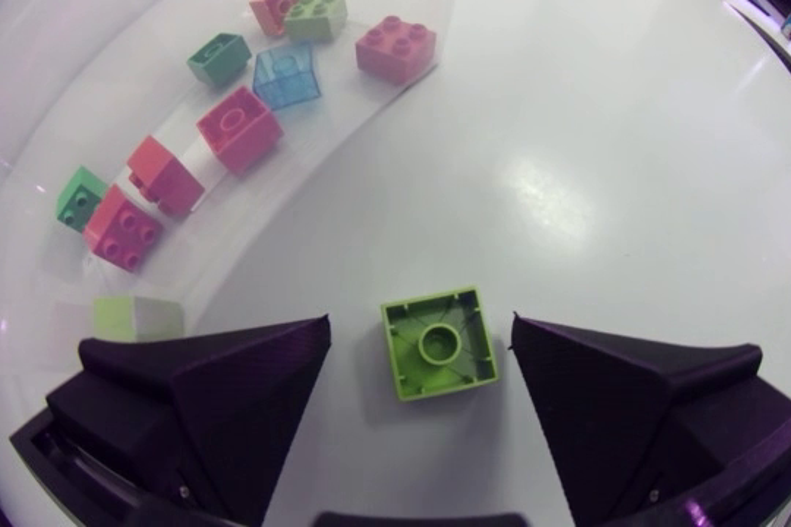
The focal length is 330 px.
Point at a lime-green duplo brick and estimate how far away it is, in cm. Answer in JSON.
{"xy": [441, 356], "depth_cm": 10.4}
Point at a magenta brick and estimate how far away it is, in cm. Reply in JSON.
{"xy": [396, 46], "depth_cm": 13.0}
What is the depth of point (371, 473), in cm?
10.1
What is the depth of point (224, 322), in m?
0.121
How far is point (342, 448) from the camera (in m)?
0.105
